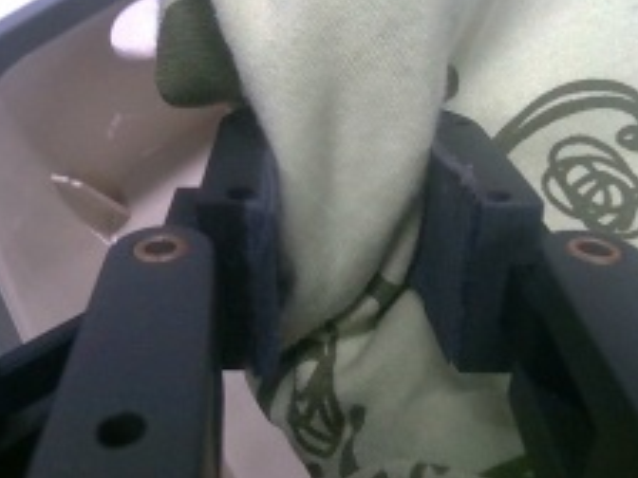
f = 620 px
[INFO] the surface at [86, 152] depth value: 0.198m
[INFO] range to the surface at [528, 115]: 0.111m
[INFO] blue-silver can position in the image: Can't see any blue-silver can
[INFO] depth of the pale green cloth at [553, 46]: 0.111m
